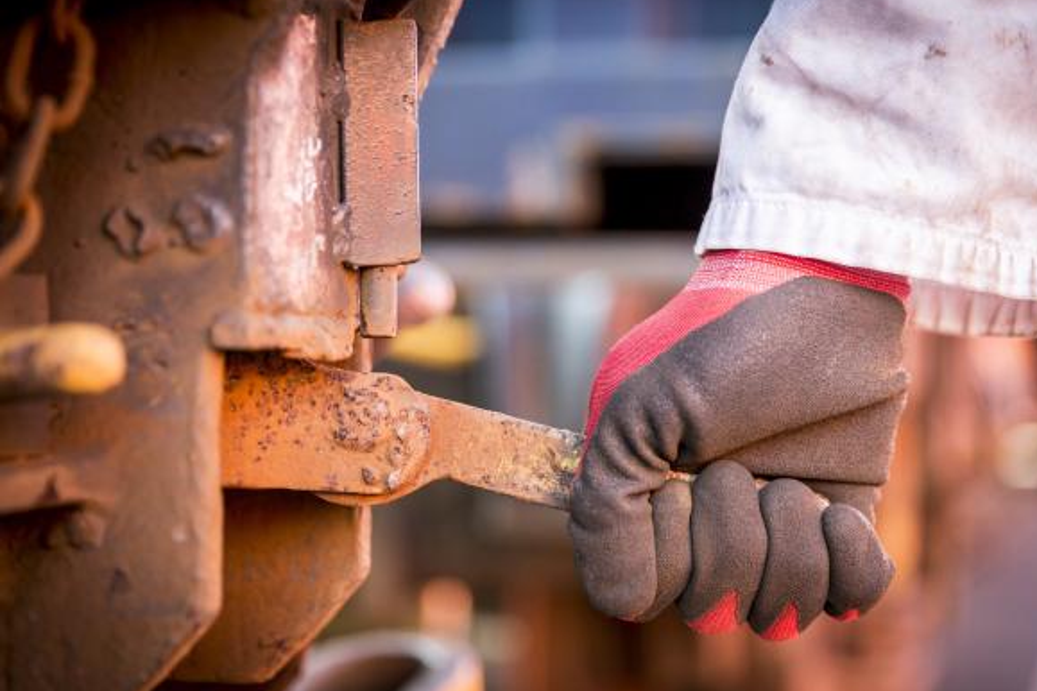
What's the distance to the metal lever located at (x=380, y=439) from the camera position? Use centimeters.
78.3 cm

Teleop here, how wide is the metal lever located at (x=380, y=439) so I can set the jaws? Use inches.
1.7 in

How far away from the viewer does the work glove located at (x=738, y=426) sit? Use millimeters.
768 mm

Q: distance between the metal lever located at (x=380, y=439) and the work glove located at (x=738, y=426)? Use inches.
4.6 in

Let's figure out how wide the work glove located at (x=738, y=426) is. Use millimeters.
97 mm

